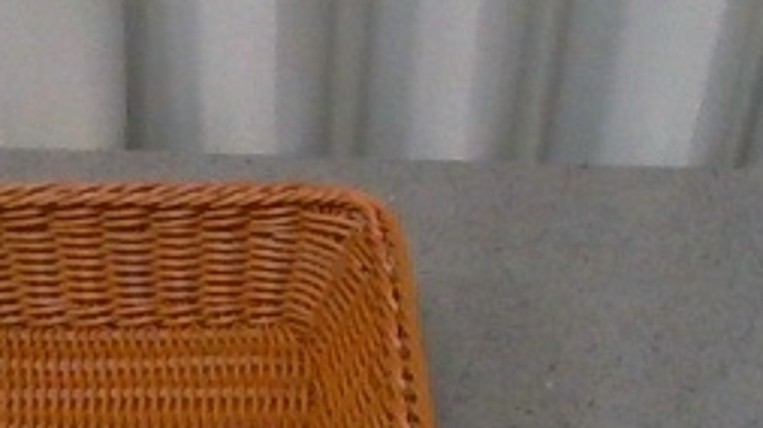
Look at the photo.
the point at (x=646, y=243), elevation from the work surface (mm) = 0
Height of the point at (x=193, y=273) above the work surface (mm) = 38
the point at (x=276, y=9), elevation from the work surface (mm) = 97
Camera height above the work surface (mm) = 342
